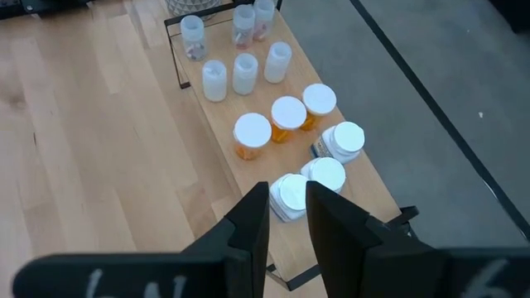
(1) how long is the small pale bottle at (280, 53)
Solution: 6.1 cm
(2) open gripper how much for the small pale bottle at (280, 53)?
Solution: 3.3 cm
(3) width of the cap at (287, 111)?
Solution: 4.3 cm
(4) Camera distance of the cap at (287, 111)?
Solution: 34.0 cm
